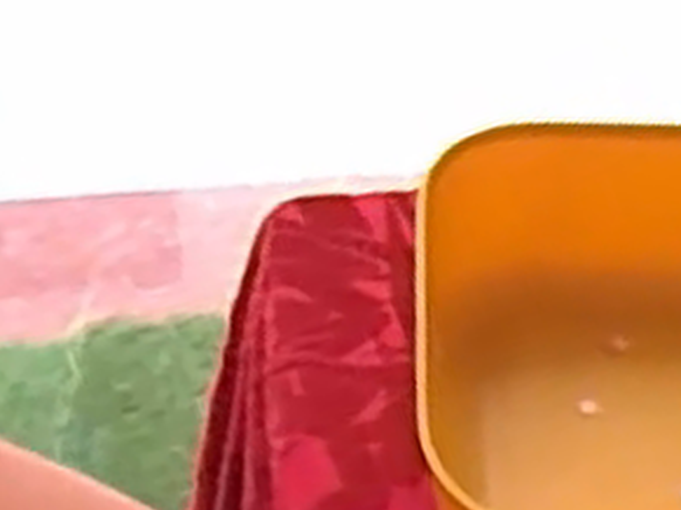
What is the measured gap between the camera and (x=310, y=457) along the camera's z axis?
454mm

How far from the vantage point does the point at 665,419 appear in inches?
17.90

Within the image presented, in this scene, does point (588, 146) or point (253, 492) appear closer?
point (588, 146)

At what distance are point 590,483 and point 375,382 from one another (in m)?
0.067

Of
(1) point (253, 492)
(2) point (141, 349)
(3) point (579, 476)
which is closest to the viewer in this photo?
(3) point (579, 476)

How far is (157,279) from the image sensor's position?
68.27 inches

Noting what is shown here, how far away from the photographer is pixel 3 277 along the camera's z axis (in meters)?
1.717

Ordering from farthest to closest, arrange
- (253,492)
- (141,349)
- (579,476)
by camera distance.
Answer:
(141,349) → (253,492) → (579,476)

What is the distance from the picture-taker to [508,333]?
1.541 feet

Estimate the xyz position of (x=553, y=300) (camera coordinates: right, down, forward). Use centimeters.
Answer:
(6.2, 1.3, 47.1)

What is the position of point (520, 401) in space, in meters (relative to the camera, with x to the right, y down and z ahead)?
(0.051, 0.041, 0.462)

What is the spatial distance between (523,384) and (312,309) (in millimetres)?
68

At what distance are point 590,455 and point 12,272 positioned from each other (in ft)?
4.340

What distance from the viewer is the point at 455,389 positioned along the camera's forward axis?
465mm

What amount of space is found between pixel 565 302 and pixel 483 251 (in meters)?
0.028

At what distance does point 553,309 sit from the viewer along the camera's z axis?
47.1cm

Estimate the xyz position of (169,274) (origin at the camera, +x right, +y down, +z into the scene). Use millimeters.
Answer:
(-178, 20, 1740)

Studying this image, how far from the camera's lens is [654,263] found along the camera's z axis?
470mm

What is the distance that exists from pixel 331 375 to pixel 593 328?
76mm

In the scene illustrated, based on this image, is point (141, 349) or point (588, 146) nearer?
point (588, 146)

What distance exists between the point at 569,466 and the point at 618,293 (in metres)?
0.054

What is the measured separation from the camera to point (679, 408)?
17.99 inches

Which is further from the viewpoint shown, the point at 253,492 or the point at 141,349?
the point at 141,349
